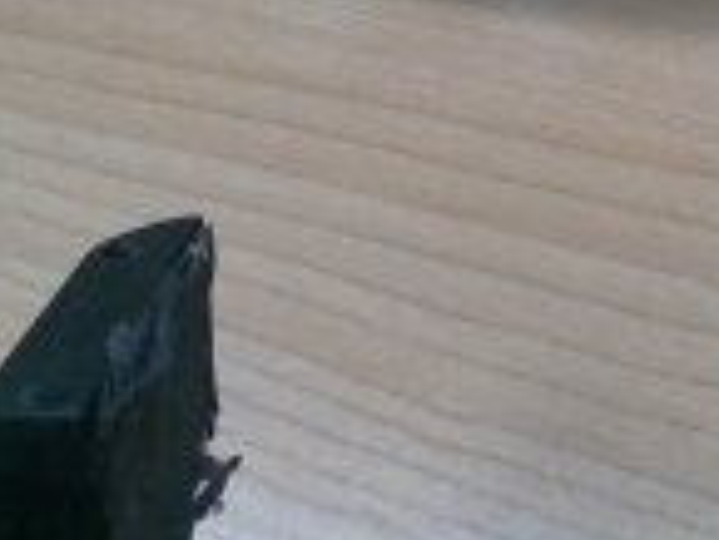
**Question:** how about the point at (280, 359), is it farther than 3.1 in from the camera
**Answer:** yep

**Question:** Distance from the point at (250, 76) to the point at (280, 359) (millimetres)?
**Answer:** Around 70 mm, point to point.

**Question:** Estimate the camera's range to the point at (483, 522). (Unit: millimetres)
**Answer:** About 144 mm from the camera.

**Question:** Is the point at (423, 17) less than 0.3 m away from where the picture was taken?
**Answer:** yep

